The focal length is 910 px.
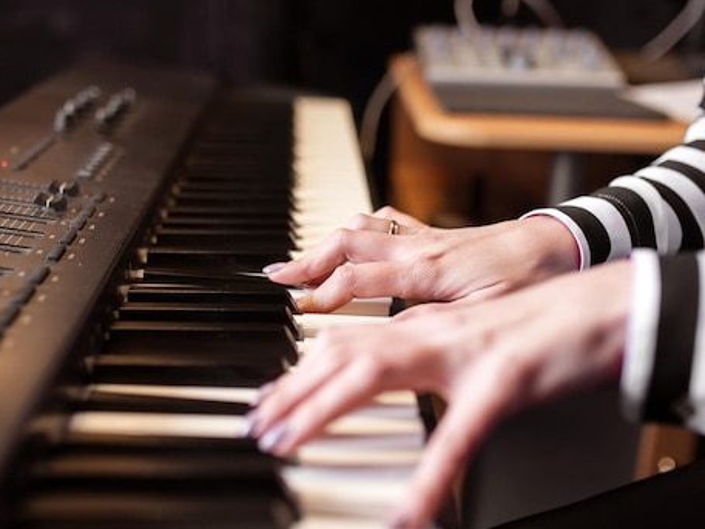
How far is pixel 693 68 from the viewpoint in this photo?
1.72 m

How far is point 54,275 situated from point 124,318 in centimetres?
6

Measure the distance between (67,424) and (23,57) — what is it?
133 centimetres

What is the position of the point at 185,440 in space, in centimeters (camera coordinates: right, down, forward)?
(-8, 9, 46)

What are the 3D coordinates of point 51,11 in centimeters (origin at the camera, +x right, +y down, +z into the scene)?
(-54, -45, 161)

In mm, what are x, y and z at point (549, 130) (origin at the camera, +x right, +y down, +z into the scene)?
(279, -190, 1290)

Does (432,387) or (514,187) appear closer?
(432,387)

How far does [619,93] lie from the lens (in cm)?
149

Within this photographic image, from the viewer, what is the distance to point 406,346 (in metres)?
0.47

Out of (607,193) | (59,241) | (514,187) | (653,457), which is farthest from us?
(514,187)

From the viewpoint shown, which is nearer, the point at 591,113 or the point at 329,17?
the point at 591,113

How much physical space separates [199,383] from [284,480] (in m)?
0.11

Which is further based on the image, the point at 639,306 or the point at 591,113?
the point at 591,113

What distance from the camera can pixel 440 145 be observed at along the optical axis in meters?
1.95

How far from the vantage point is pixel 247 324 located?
60 cm

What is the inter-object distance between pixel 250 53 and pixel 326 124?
57 cm

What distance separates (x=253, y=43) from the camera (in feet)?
5.64

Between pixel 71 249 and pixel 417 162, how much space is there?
1411mm

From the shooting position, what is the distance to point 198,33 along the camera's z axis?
5.49ft

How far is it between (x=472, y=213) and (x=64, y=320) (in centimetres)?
147

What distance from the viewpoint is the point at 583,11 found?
2.03 meters

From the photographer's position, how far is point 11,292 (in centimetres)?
53

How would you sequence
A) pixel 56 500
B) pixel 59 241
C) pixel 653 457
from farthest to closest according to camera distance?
1. pixel 653 457
2. pixel 59 241
3. pixel 56 500
